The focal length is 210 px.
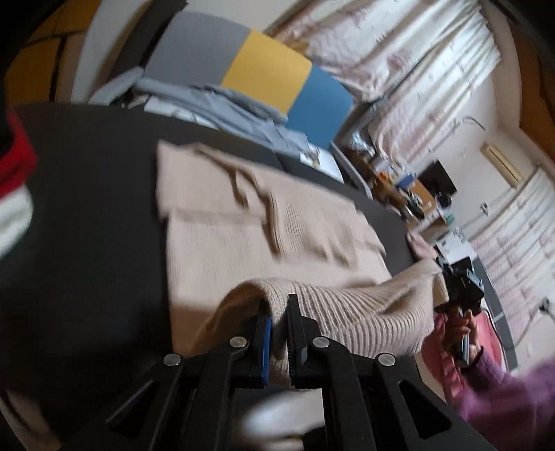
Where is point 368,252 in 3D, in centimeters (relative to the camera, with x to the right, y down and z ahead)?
(21.6, 2.2, 47.9)

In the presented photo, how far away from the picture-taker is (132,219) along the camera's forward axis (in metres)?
0.22

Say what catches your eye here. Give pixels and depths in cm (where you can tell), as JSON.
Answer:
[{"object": "beige knit sweater", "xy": [222, 243], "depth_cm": 26.8}, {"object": "black table", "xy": [87, 215]}, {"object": "pink garment", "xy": [421, 243], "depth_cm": 85.5}]

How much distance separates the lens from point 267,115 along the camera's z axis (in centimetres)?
83.7

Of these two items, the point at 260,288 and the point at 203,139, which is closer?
the point at 260,288

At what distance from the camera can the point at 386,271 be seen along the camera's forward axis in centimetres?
47.8

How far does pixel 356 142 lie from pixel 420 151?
75.4 centimetres

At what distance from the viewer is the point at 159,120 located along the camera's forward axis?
1.223ft

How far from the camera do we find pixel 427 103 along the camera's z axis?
1.14 metres

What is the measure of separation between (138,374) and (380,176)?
1761 millimetres

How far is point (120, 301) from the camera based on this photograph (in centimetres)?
16.1

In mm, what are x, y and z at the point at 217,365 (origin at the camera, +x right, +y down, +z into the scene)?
(-21, 42, 63)

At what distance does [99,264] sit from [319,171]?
0.69 meters

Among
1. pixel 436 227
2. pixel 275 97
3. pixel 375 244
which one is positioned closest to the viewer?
pixel 375 244

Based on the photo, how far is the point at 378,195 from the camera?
141.9cm

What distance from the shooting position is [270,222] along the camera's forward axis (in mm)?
333

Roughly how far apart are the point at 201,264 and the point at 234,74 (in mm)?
943

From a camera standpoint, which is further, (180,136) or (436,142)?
(436,142)
